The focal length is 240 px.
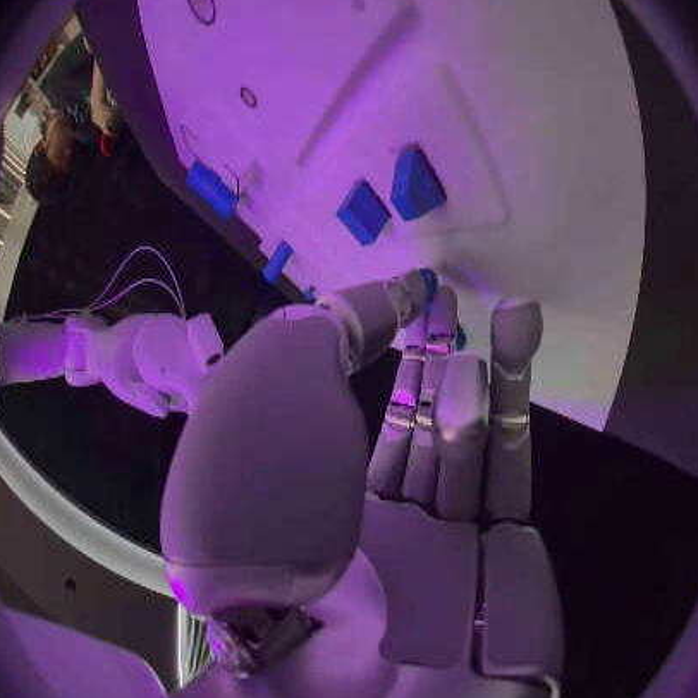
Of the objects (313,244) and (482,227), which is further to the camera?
(313,244)

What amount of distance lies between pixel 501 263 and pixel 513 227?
0.067ft

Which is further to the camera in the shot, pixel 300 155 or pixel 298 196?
pixel 298 196

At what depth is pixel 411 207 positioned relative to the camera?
7.7 cm

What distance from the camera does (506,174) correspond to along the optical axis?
63 millimetres

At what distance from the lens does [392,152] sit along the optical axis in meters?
0.083

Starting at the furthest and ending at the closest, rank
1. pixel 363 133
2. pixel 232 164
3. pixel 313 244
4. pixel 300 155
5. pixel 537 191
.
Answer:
pixel 313 244
pixel 232 164
pixel 300 155
pixel 363 133
pixel 537 191

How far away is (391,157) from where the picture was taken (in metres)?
0.086

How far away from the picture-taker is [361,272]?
0.195m

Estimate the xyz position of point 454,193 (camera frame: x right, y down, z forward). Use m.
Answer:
(0.041, -0.050, 0.080)

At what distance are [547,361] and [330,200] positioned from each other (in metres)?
0.162

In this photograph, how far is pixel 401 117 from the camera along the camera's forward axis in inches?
2.72

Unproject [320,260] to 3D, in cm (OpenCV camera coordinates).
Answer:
(-2.9, -7.1, 23.1)

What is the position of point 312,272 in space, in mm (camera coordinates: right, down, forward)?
(-44, -73, 274)

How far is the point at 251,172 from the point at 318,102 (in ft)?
0.371

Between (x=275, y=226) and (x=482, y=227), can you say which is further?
(x=275, y=226)

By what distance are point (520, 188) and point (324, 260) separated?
7.29 inches

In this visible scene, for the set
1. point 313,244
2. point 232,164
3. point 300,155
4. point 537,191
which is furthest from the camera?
point 313,244

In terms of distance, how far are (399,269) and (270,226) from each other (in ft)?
0.543

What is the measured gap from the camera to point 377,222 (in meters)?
0.110

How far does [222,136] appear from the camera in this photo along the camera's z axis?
13.8 centimetres

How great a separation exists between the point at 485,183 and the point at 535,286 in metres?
0.050

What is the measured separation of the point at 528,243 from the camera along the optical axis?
3.05 inches
